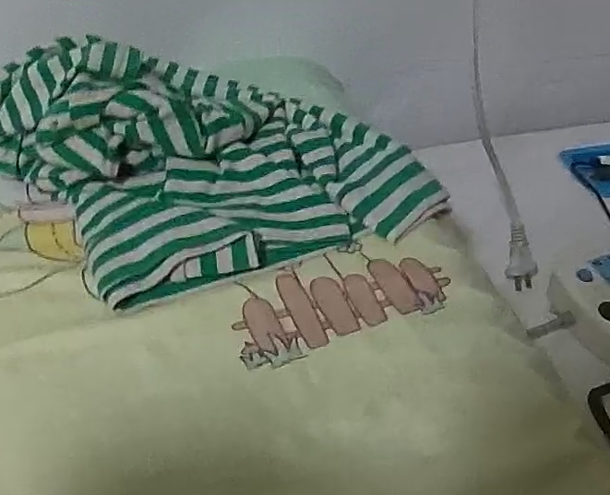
100 centimeters — is point <560, 270> closer than that to the camera?
A) No
B) Yes
B)

Find out if point <277, 134> is farther than 71 centimeters from the camera
A) No
B) Yes
A)

Point <597, 130> — depth?
A) 46 centimeters
B) 77 centimeters
C) 16 centimeters
D) 27 centimeters
B)

Which of point <331, 378> or point <442, 117> is the shorter distance from the camera?
A) point <442, 117>
B) point <331, 378>
B)

Where along the depth axis is point <140, 442>, counting from the camera?
A) 32 centimeters
B) 46 centimeters
C) 23 centimeters
A)

what is distance of point <512, 425> to the camera
A) 9 centimeters
B) 17 centimeters
C) 31 centimeters
C)

